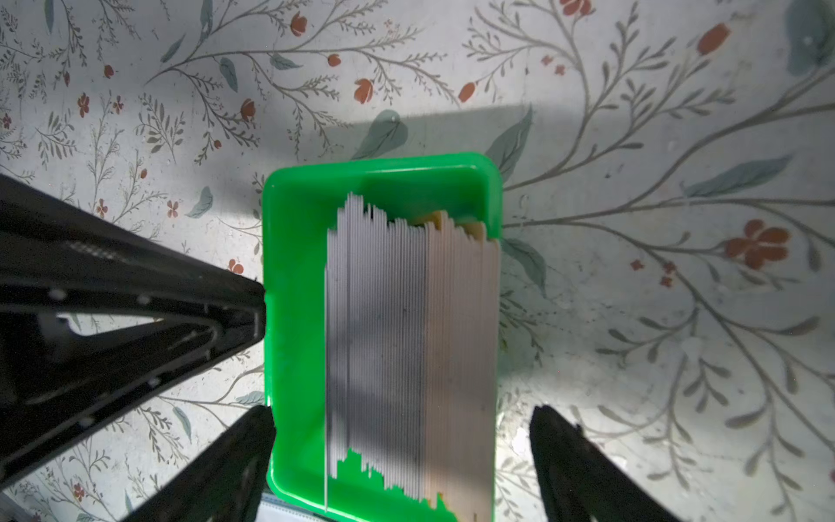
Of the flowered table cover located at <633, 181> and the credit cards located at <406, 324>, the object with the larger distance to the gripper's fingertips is the flowered table cover.
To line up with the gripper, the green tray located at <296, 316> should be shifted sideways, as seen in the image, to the right.
